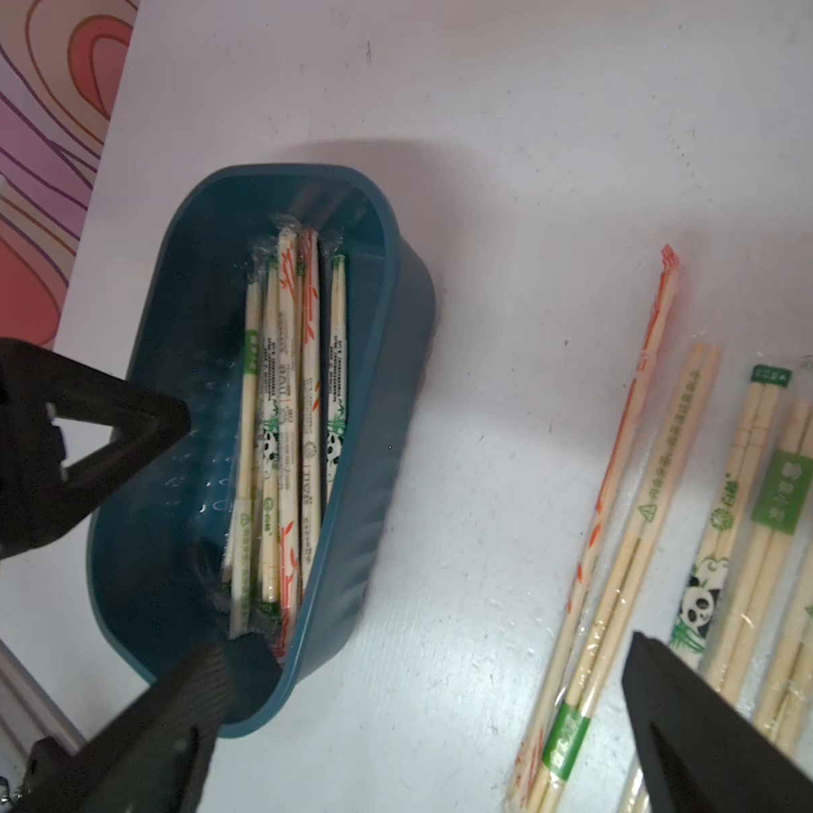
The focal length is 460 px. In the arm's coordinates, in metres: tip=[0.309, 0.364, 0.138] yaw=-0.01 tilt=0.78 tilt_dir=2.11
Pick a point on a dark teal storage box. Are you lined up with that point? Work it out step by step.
Dark teal storage box: at (162, 523)
Spot straight below the gripper: (560, 579)
Gap right in the picture ≈ -0.255 m
Gap up in the picture ≈ 0.014 m
Picture right, in the arm's axes = (cos(yaw), sin(yaw)) = (cos(-0.01), sin(-0.01)) = (1.000, -0.010)
Picture up, in the arm's axes = (-sin(yaw), cos(yaw)) = (0.010, 1.000)
Move = gap right × picture right + gap up × picture up = -0.255 × (1.000, -0.010) + 0.014 × (0.010, 1.000) = (-0.255, 0.017) m
Target = tip + move = (0.309, 0.364) + (-0.255, 0.017) = (0.054, 0.381) m
Distance to move = √((-0.255)² + 0.017²) = 0.256 m
Lined up (within 0.02 m)? 0.256 ≥ 0.02, so no
